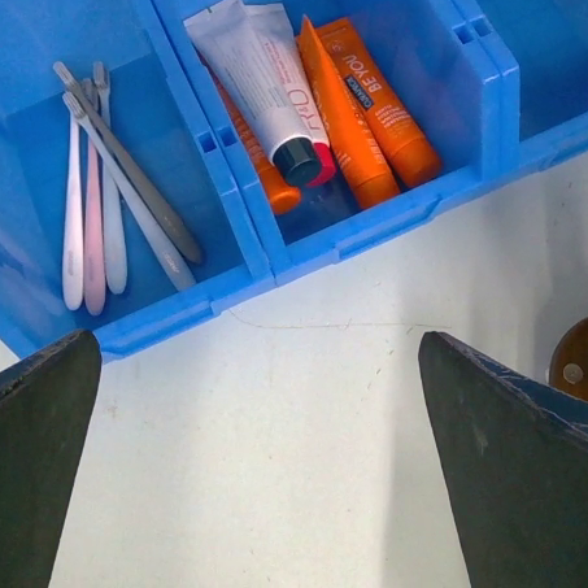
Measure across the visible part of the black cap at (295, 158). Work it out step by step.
True size ~ 2.9 cm
Opposite edges: (285, 143), (312, 180)
Apparent size = sqrt((312 - 285)**2 + (180 - 143)**2) = 46 px
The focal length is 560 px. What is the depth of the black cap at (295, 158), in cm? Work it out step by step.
Depth = focal length * true size / apparent size = 560 * 2.9 / 46 = 35.3 cm
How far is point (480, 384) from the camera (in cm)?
10.8
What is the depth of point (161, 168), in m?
0.416
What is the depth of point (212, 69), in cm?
40.4
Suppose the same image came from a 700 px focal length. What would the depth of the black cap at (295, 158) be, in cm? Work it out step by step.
Depth = focal length * true size / apparent size = 700 * 2.9 / 46 = 44.1 cm
